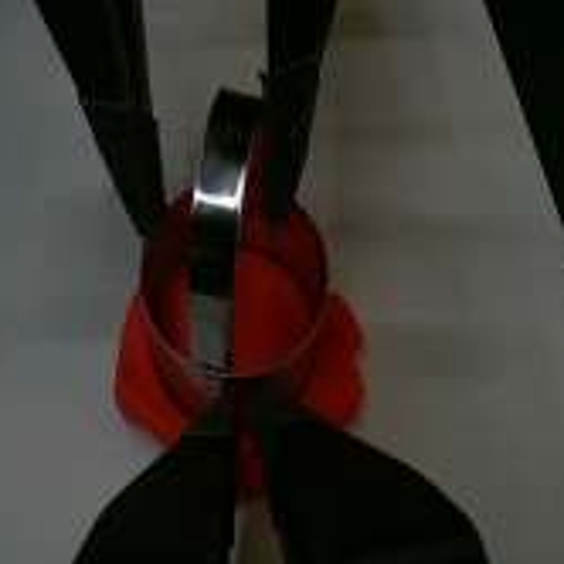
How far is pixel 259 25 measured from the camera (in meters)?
0.264

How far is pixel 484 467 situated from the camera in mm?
172

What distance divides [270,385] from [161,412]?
38 mm

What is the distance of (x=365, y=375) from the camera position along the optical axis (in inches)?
7.20

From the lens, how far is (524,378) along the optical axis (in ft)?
0.614

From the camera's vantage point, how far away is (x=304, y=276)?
0.555 feet

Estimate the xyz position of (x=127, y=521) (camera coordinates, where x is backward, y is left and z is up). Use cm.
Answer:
(-8.0, 2.4, -2.8)

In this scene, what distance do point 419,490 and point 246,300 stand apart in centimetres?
9.0

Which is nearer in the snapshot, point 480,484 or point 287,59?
point 287,59

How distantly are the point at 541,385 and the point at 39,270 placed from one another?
0.600ft

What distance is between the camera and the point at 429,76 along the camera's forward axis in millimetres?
254

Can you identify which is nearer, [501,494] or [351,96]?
[501,494]

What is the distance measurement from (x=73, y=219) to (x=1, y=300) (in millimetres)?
36

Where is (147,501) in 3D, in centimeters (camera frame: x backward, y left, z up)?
(-8.6, 2.2, -2.7)

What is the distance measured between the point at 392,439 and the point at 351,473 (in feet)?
0.280

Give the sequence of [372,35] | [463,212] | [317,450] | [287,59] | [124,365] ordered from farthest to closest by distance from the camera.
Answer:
[372,35], [463,212], [124,365], [287,59], [317,450]

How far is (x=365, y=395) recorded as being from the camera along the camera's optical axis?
0.179 metres

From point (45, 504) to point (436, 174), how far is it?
175mm

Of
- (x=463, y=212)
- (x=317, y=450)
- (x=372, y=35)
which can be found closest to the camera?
(x=317, y=450)

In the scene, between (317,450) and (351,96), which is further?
(351,96)

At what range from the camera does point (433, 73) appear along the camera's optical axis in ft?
0.837

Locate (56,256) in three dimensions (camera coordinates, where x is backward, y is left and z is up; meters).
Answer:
(-0.198, 0.087, 0.007)

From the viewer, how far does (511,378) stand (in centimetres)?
18.7
